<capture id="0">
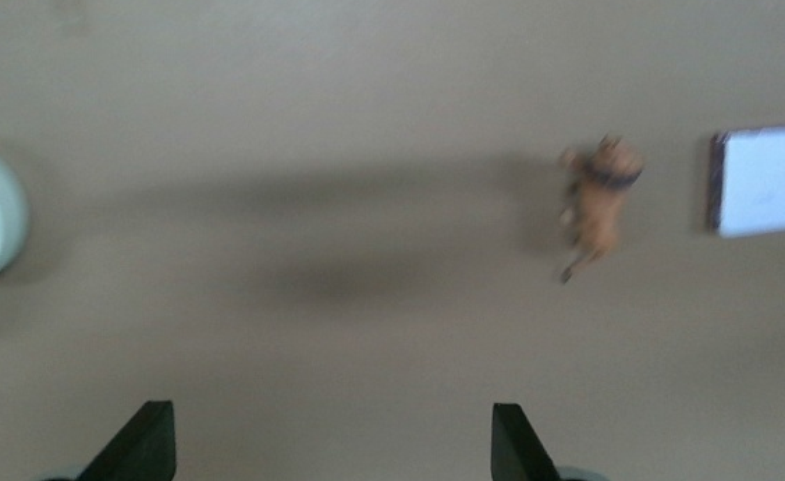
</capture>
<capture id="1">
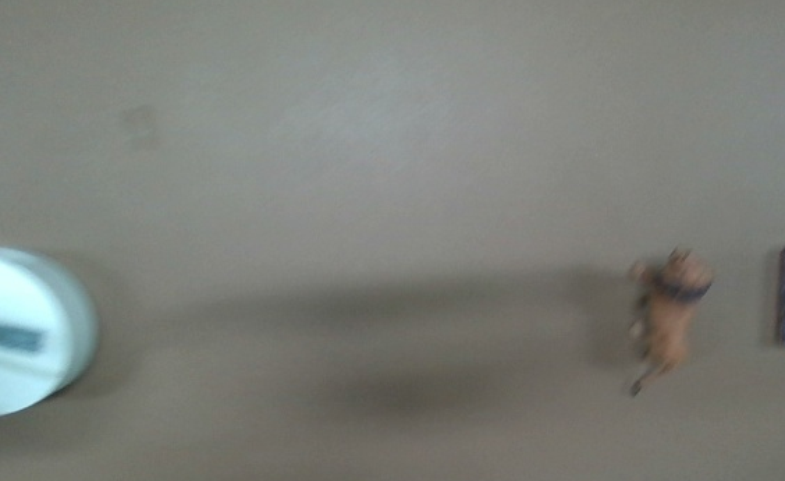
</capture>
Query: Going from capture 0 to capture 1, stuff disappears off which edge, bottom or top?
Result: Bottom
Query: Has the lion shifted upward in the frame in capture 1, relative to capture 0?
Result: No
